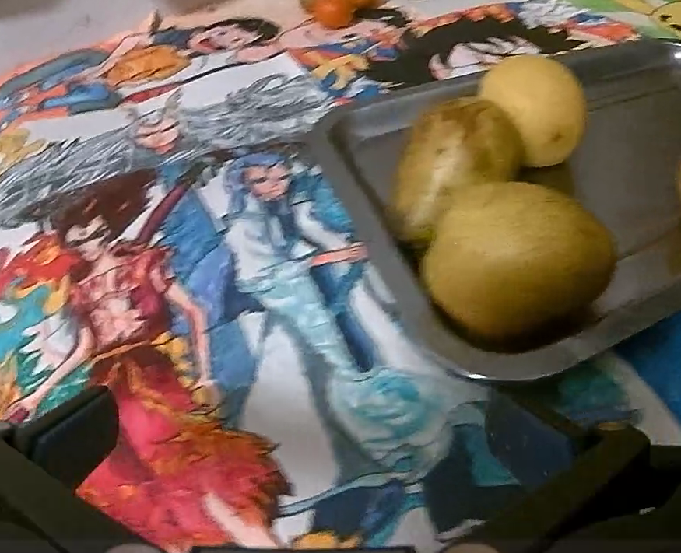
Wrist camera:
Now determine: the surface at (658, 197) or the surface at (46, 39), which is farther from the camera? The surface at (46, 39).
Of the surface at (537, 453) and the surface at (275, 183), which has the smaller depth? The surface at (537, 453).
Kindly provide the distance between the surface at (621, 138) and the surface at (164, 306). Roughly 10.2in.
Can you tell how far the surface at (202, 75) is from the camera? Roughly 16.2in.
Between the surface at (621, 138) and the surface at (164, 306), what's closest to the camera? The surface at (164, 306).
